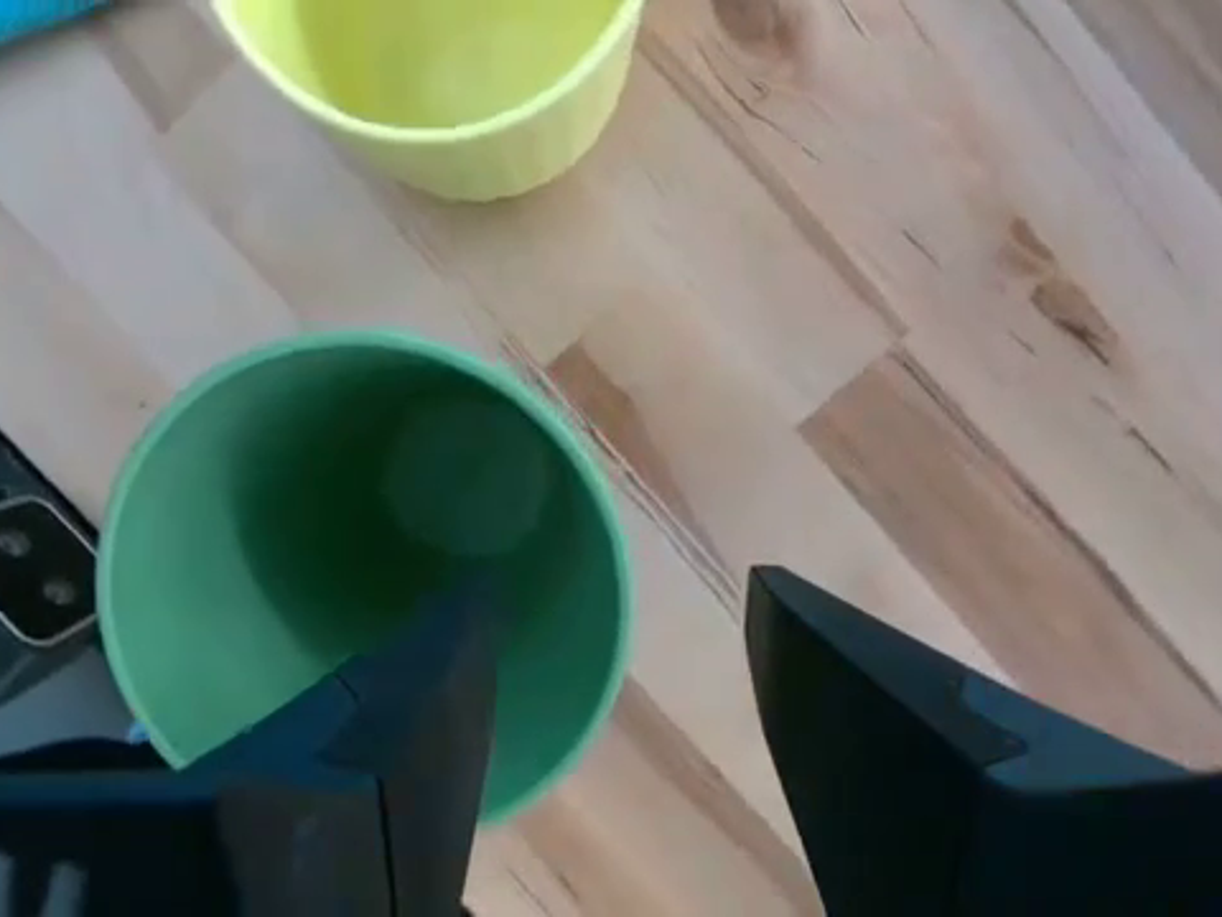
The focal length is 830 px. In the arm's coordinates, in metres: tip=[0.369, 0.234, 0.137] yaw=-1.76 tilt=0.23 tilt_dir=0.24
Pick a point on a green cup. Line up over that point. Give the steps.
Green cup: pixel (360, 551)
Spot straight below the gripper: (635, 453)
Gap right in the image: about -0.077 m
Gap up in the image: about -0.026 m
Image right, in the arm's axes = (cos(yaw), sin(yaw)) = (cos(-1.76), sin(-1.76)) = (-0.188, -0.982)
Image up, in the arm's axes = (-sin(yaw), cos(yaw)) = (0.982, -0.188)
Move = gap right * image right + gap up * image up = -0.077 * (-0.188, -0.982) + (-0.026) * (0.982, -0.188) = (-0.011, 0.081) m
New position = tip + move = (0.369, 0.234) + (-0.011, 0.081) = (0.358, 0.315) m
Distance to move = sqrt((-0.011)^2 + 0.081^2) = 0.082 m
Lined up before the move (within 0.02 m)? 0.082 >= 0.02, so no
